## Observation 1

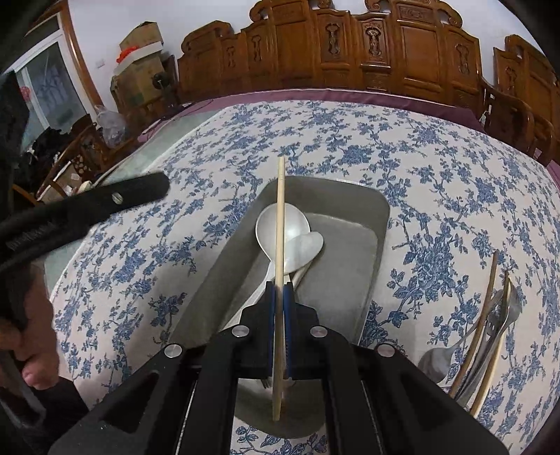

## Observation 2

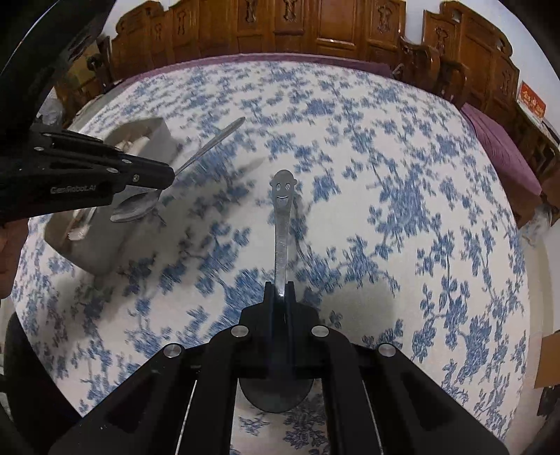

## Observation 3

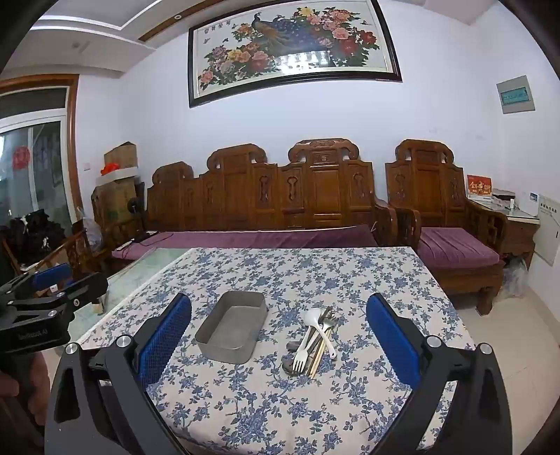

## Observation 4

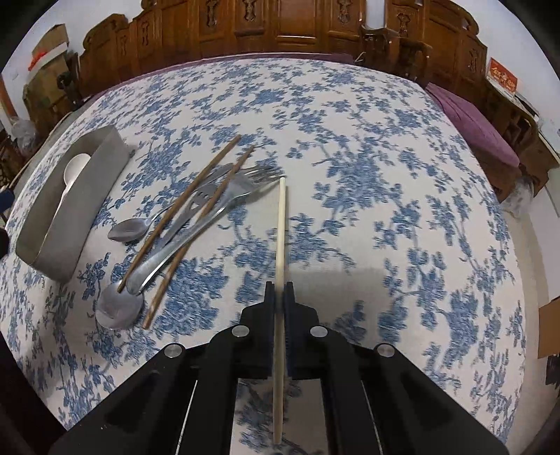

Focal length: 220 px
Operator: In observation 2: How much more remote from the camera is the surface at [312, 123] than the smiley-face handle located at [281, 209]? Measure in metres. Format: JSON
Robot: {"estimate_m": 0.124}
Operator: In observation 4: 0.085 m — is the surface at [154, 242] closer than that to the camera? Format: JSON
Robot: {"estimate": false}
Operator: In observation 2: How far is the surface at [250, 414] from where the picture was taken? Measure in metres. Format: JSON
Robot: {"estimate_m": 0.119}
